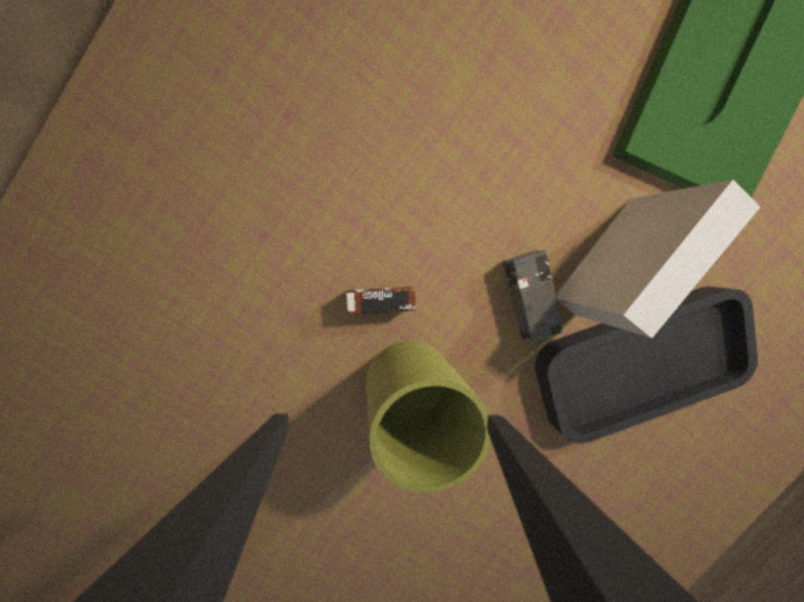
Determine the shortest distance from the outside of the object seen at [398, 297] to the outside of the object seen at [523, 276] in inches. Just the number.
3.1
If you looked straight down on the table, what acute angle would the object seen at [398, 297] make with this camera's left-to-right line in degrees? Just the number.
2
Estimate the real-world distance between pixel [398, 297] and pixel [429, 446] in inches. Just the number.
4.5
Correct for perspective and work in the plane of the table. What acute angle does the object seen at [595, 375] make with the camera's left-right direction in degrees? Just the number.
18
